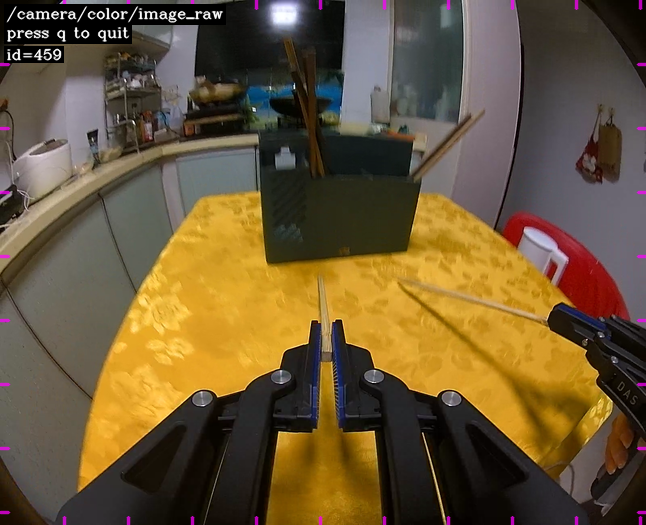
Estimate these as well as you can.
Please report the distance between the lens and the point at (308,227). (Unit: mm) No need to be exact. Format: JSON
{"result_mm": 306}
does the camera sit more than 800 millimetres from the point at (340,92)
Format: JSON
{"result": true}
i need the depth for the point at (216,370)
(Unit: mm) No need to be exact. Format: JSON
{"result_mm": 190}
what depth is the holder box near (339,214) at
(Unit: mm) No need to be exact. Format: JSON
{"result_mm": 303}
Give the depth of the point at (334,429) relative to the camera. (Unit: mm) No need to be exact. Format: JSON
{"result_mm": 155}
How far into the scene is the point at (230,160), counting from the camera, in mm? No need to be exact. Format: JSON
{"result_mm": 928}
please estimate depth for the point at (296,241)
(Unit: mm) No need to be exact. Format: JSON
{"result_mm": 314}
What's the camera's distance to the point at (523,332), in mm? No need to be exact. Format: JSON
{"result_mm": 227}
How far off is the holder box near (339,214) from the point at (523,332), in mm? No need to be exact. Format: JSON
{"result_mm": 280}
